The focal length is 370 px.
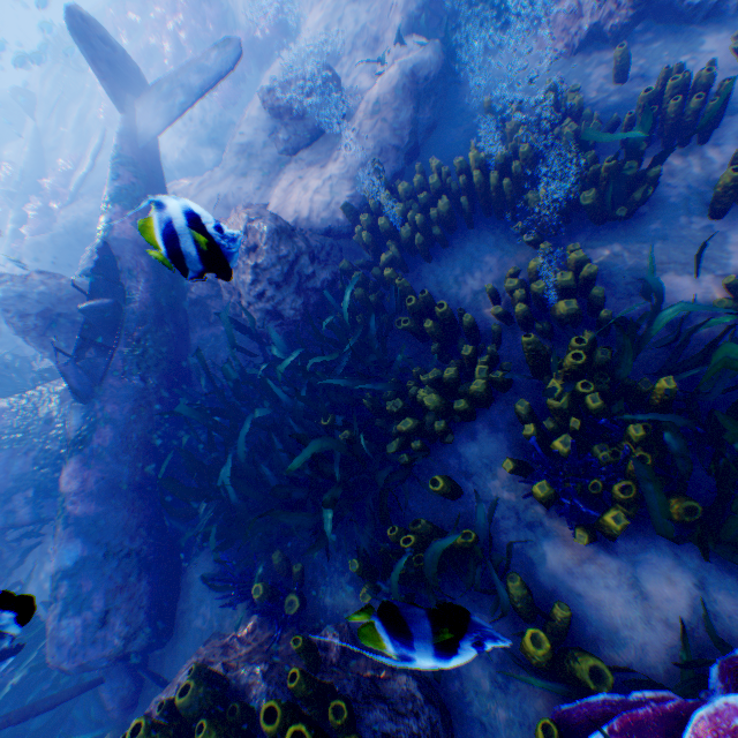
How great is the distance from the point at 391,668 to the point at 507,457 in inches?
76.0

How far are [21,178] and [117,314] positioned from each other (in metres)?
19.2

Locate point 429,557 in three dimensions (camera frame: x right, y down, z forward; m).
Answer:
(0.47, 1.45, 2.84)

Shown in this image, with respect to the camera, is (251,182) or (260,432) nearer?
(260,432)

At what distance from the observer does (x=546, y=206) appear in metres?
3.96

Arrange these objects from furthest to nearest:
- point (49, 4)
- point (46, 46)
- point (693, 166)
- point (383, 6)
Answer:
1. point (46, 46)
2. point (49, 4)
3. point (383, 6)
4. point (693, 166)

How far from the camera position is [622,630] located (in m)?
2.56

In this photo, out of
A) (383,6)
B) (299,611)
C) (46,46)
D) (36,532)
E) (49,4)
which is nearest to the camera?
(299,611)

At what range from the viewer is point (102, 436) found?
4.66 meters

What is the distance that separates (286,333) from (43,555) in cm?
569

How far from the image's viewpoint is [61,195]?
15953mm

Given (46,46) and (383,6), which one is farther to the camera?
(46,46)

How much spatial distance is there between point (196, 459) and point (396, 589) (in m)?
3.05

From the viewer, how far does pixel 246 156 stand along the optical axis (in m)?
7.64

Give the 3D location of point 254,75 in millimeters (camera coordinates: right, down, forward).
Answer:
(-4003, -10240, 12875)

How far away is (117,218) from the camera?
5.95 metres

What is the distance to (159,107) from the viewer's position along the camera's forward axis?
705 centimetres

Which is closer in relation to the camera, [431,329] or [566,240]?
[431,329]

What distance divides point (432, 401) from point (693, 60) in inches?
211

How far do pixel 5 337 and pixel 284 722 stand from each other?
14212mm

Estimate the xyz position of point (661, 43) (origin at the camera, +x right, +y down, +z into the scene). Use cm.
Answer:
(384, -428, 485)

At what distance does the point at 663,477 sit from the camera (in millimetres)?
2674

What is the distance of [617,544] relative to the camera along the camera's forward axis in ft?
9.36
